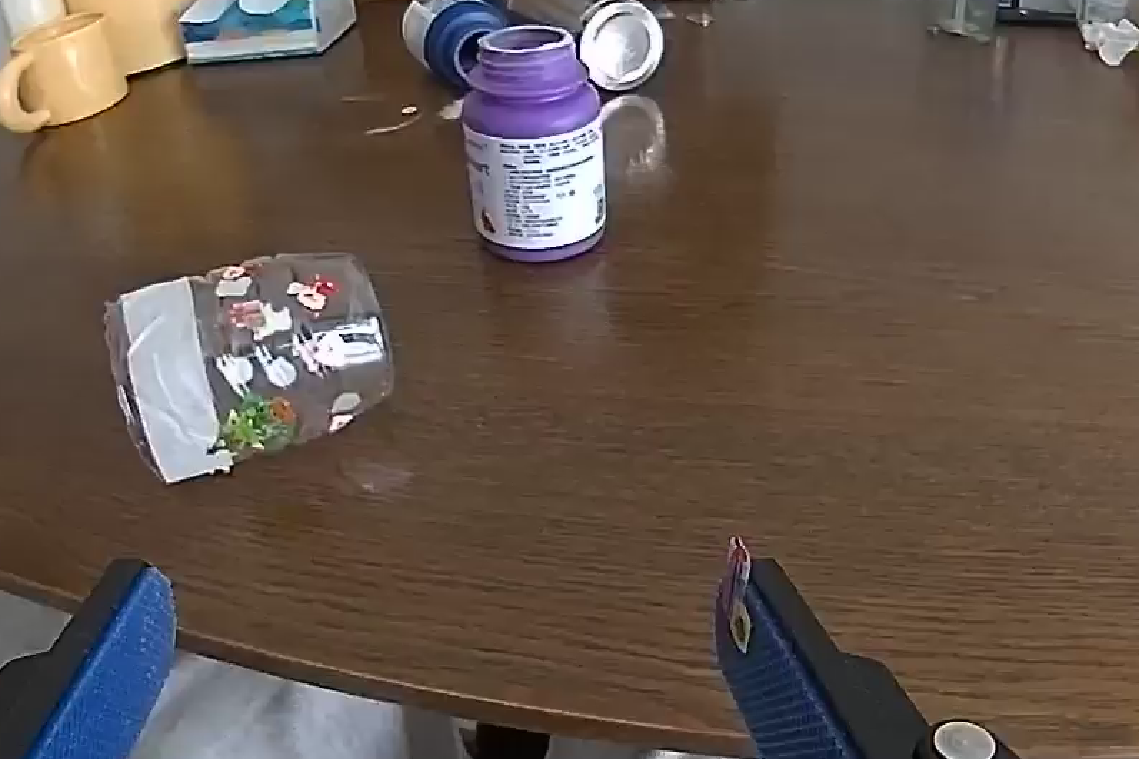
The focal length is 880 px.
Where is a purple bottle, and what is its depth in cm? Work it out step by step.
Location: (535, 149)
Edge pixels: (463, 147), (603, 140)
Apparent size = √((603 - 463)² + (147 - 140)²) = 140 px
Physical size ≈ 6.1 cm
Distance = focal length × physical size / apparent size = 880 × 6.1 / 140 = 38.3 cm
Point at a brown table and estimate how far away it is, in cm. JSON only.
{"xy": [818, 363], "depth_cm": 32.2}
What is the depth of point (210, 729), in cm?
33.8
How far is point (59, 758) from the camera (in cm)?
7.6
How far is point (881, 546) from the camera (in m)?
0.24
